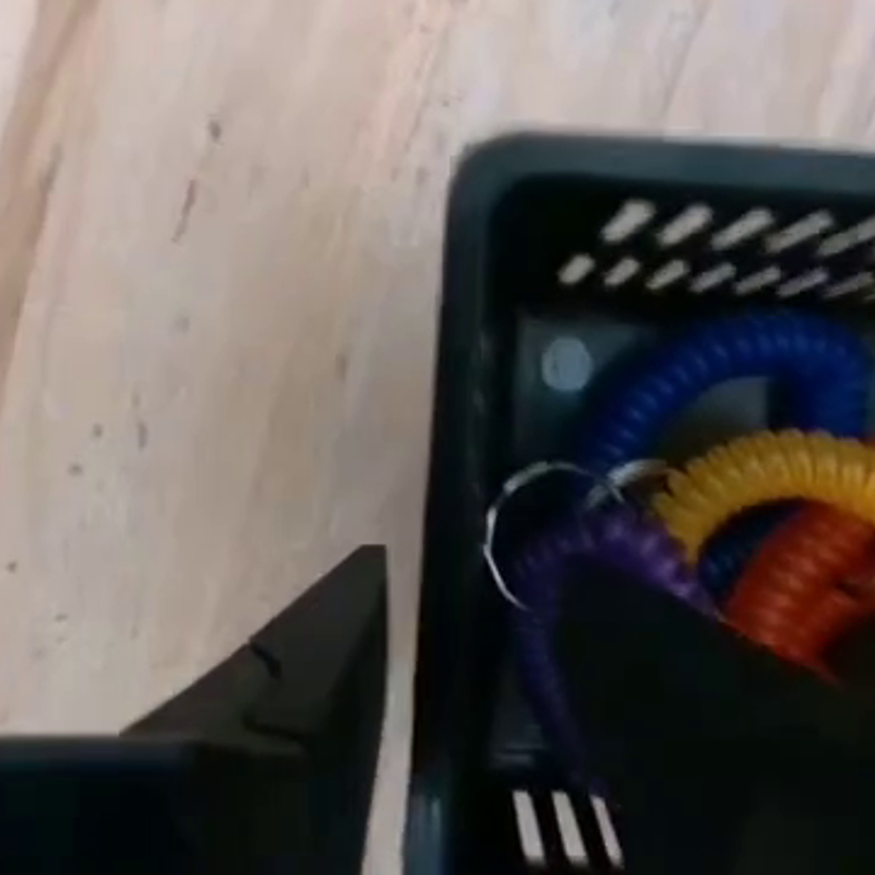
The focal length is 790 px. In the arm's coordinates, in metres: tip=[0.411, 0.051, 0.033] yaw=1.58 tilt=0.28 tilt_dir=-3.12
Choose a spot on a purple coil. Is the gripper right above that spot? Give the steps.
Purple coil: at (611, 535)
Spot straight below the gripper: (471, 575)
Gap right in the picture ≈ 0.021 m
Gap up in the picture ≈ 0.005 m
Picture right, in the arm's axes = (cos(yaw), sin(yaw)) = (cos(1.58), sin(1.58)) = (-0.009, 1.000)
Picture up, in the arm's axes = (-sin(yaw), cos(yaw)) = (-1.000, -0.009)
Move = gap right * picture right + gap up * picture up = 0.021 * (-0.009, 1.000) + 0.005 * (-1.000, -0.009) = (-0.005, 0.021) m
Goal = tip + move = (0.411, 0.051) + (-0.005, 0.021) = (0.406, 0.072) m
Distance to move = sqrt((-0.005)^2 + 0.021^2) = 0.022 m
Lined up (within 0.02 m)? 0.022 >= 0.02, so no
